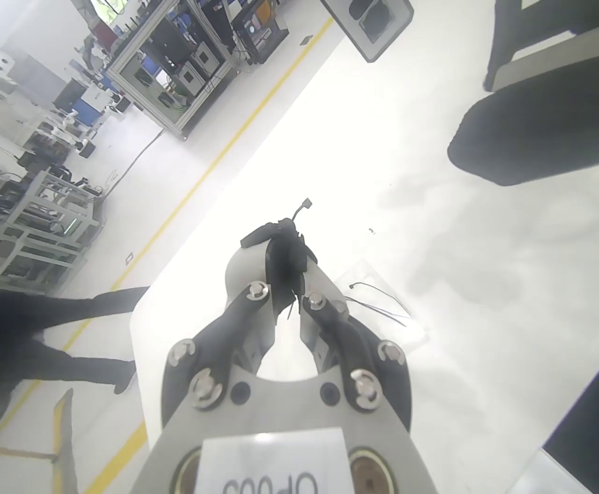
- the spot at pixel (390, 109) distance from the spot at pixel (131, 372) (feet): 7.0
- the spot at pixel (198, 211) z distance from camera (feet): 6.4
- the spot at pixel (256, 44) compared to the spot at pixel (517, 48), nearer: spot at pixel (517, 48)
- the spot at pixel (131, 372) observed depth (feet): 5.0
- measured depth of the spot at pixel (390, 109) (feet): 1.2
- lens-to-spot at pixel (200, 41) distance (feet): 8.4
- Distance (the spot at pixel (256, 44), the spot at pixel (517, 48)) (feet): 10.8
